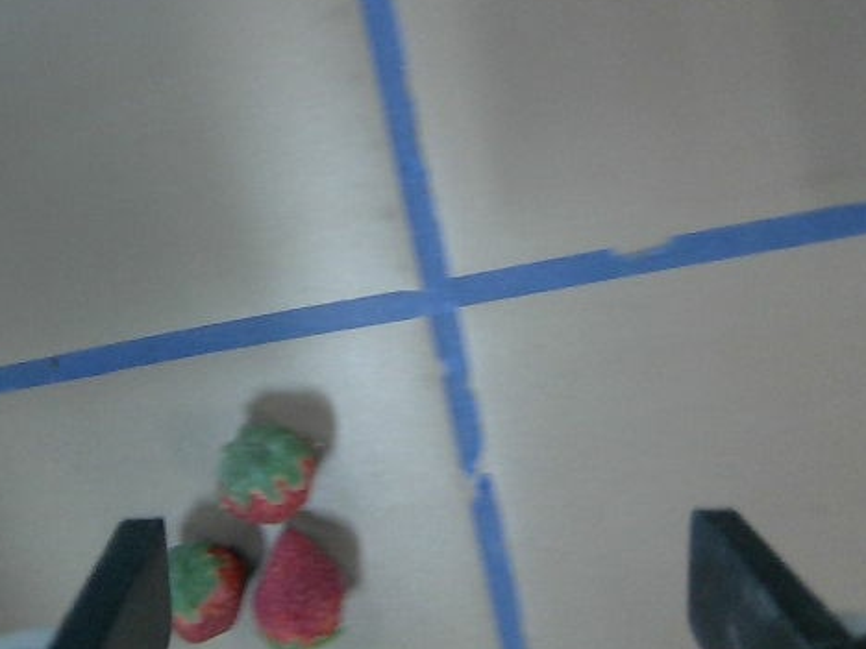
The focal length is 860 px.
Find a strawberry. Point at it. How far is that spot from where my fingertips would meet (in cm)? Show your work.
Where the fingertips would meet: pixel (423, 535), depth ≈ 16.0 cm
Strawberry: pixel (300, 588), depth ≈ 28.1 cm
Forward = object depth - fingertip depth = 28.1 - 16.0 = 12.1 cm
Right of the fingertips ≈ -3.1 cm
Down from the fingertips ≈ 6.1 cm
Straight-line distance = √(forward² + right² + down²) = √(12.1² + (-3.1)² + 6.1²) = 13.9 cm
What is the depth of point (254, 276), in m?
0.280
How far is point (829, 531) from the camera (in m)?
0.267
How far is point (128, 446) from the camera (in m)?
0.305
